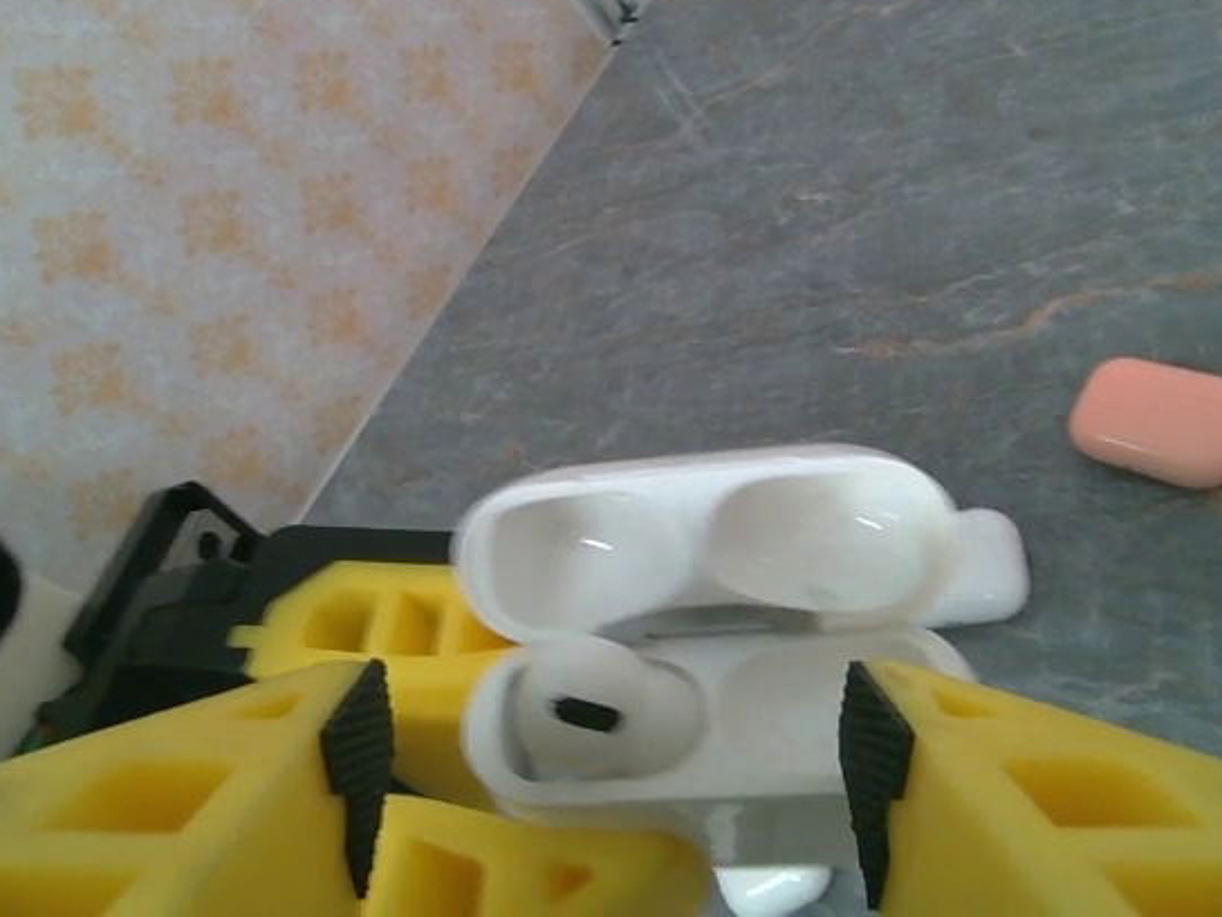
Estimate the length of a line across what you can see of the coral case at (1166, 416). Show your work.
True size ≈ 4.4 cm
Endpoints: (1152, 478), (1179, 367)
Apparent size = √((1179 − 1152)² + (478 − 367)²) = 114 px
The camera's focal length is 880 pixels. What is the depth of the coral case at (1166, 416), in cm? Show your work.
Depth = focal length × true size / apparent size = 880 × 4.4 / 114 = 34.0 cm
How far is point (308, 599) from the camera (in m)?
0.129
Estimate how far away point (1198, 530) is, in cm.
31.8
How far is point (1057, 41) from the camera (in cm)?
48.8
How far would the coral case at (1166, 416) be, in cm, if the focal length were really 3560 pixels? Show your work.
Depth = focal length × true size / apparent size = 3560 × 4.4 / 114 = 137.4 cm
